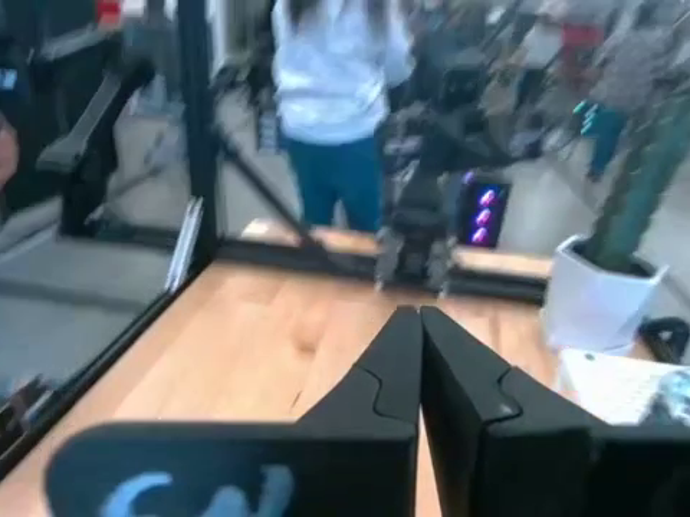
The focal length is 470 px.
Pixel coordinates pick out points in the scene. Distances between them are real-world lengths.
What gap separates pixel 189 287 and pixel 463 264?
53.4cm

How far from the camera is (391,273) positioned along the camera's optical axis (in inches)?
31.62

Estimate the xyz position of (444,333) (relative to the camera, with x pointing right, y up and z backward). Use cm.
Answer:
(1.9, -1.4, -8.8)

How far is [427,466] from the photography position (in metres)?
0.50

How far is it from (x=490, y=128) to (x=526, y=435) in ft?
1.74

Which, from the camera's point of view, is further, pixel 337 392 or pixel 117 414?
pixel 117 414

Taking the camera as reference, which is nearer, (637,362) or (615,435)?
(615,435)

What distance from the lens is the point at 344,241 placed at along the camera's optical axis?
3.271 ft

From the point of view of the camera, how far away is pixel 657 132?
1.844ft

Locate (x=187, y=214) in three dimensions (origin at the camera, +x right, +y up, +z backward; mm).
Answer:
(-272, 76, -831)

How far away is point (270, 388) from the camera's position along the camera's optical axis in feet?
1.97

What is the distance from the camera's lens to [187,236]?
31.99 inches

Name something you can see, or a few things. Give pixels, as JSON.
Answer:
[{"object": "person", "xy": [331, 86]}]

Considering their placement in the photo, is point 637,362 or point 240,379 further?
point 240,379

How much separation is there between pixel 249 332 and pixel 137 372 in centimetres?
16.4

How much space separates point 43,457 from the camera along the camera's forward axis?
0.48m

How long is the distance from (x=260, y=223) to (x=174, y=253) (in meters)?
0.22

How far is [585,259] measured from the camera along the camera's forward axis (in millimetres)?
683
